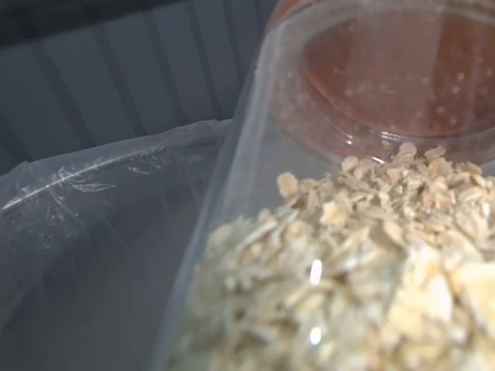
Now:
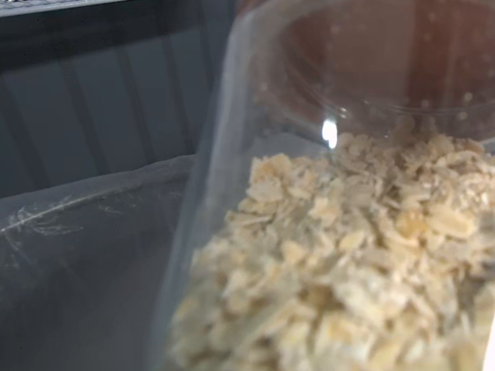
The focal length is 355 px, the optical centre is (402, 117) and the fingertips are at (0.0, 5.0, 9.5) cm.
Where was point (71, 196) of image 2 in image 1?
[102, 157]
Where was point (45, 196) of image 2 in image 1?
[81, 157]
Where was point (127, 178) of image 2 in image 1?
[151, 142]
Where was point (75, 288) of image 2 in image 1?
[112, 238]
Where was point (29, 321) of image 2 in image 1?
[76, 264]
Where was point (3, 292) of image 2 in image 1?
[52, 239]
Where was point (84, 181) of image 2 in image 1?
[114, 144]
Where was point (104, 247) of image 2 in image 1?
[135, 203]
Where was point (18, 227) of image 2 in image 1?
[60, 184]
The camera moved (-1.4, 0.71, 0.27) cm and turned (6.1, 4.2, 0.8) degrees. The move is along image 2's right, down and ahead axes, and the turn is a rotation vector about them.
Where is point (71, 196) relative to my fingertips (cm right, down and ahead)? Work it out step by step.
Same point in image 1: (102, 157)
Lens distortion: small
Corrected for the turn = (102, 157) rotated by (-6.1, -4.2, -0.8) degrees = (49, 205)
Shift in x = 49 - 71 = -22 px
Pixels from centre = 49 - 402 = -353 px
Depth = (focal length * move right - pixels from centre * move ahead) / shift = (355 * (-1.4) - (-353) * 0.27) / (-22) = (-497 - (-95.31)) / (-22) = -401.69 / (-22) = 18.3 cm
Right of the camera ≈ -17.1 cm
Down from the camera ≈ 3.8 cm
From the fingertips = (right, down, depth) - fingertips = (-17.1, 3.8, 18.3) - (0.0, 5.0, 9.5) = (-17.1, -1.2, 8.8) cm
Would closing now pinch that exact spot? no
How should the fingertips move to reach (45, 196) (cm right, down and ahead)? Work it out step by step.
Same point in image 1: (81, 157)
Lens distortion: small
Corrected for the turn = (81, 157) rotated by (-6.1, -4.2, -0.8) degrees = (24, 206)
Shift in x = 24 - 45 = -21 px
Pixels from centre = 24 - 402 = -378 px
Depth = (focal length * move right - pixels from centre * move ahead) / shift = (355 * (-1.4) - (-378) * 0.27) / (-21) = (-497 - (-102.06)) / (-21) = -394.94 / (-21) = 18.8 cm
Right of the camera ≈ -18.9 cm
Down from the camera ≈ 3.9 cm
From the fingertips = (right, down, depth) - fingertips = (-18.9, 3.9, 18.8) - (0.0, 5.0, 9.5) = (-18.9, -1.1, 9.3) cm
Would closing now pinch that exact spot? no
